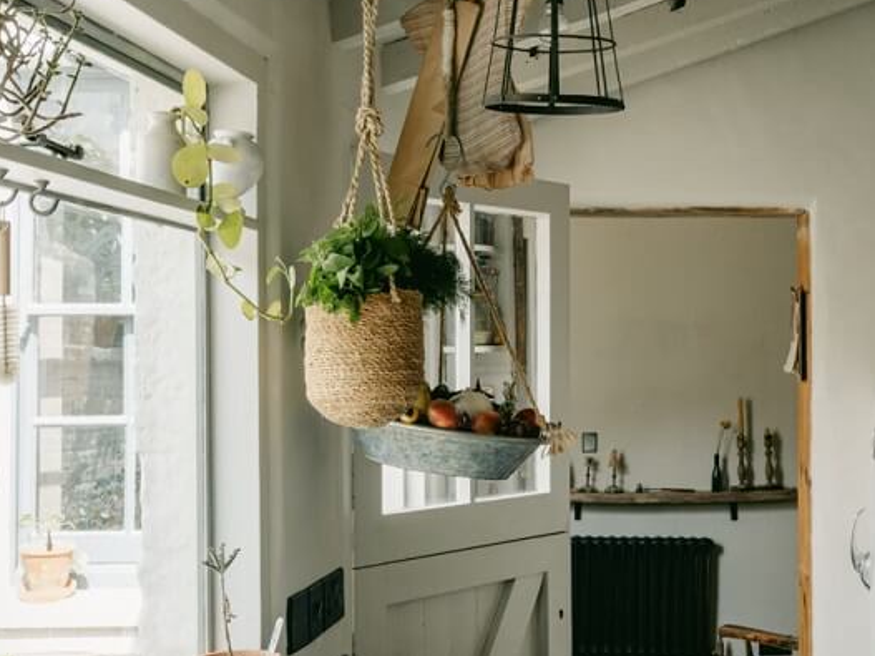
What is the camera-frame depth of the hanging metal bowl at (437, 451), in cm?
256.8
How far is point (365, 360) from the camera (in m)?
2.367
